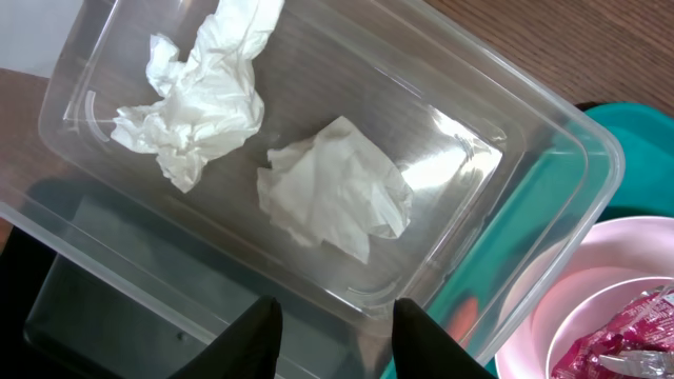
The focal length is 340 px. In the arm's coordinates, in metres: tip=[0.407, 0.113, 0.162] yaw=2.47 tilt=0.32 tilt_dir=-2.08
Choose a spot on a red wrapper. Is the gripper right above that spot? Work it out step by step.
Red wrapper: pixel (639, 327)
Where the gripper would land: (346, 220)
Gap right in the image ≈ 0.193 m
Gap up in the image ≈ -0.070 m
Image right, in the arm's axes = (cos(yaw), sin(yaw)) = (cos(2.47), sin(2.47)) = (-0.783, 0.622)
Image up, in the arm's axes = (-sin(yaw), cos(yaw)) = (-0.622, -0.783)
Move = gap right × image right + gap up × image up = 0.193 × (-0.783, 0.622) + (-0.070) × (-0.622, -0.783) = (-0.108, 0.175) m
Target = tip + move = (0.407, 0.113) + (-0.108, 0.175) = (0.299, 0.288) m
Distance to move = √((-0.108)² + 0.175²) = 0.206 m
Lined up (within 0.02 m)? 0.206 ≥ 0.02, so no
